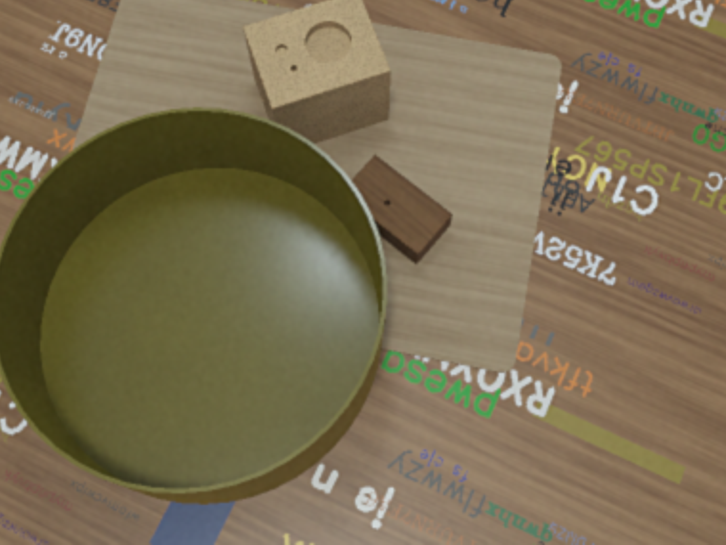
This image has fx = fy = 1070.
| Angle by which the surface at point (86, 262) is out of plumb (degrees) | 90 |
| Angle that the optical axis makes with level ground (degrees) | 73 |
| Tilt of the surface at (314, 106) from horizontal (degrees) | 89 |
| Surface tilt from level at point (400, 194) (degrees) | 1 |
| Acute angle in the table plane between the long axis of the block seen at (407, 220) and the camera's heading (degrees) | 49 |
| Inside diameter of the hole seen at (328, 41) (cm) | 3 |
